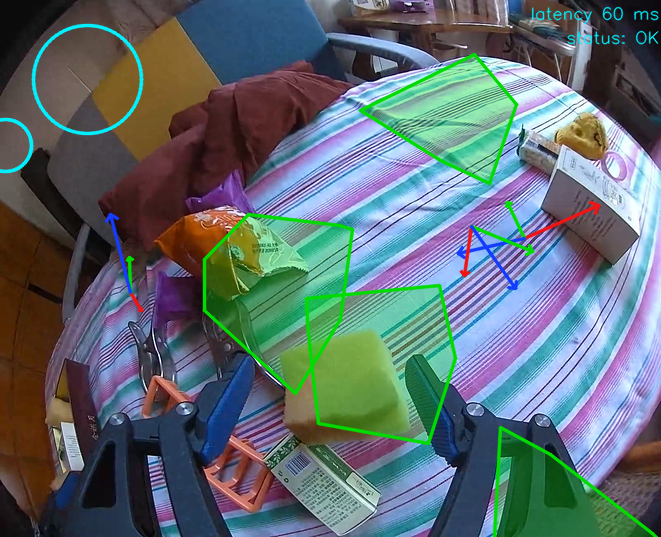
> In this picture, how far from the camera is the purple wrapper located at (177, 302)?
7.9 inches
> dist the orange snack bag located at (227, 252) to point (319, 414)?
4.5 inches
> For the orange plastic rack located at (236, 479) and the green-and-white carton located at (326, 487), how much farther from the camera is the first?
1.5 inches
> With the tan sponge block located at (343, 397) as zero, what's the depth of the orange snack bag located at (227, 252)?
1.6 inches
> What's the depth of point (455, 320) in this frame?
6.2 inches
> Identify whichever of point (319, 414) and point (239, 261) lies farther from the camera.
point (239, 261)
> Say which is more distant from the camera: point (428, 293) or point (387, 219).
point (387, 219)
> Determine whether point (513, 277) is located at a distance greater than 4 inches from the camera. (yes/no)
yes
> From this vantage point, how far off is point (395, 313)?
6.9 inches
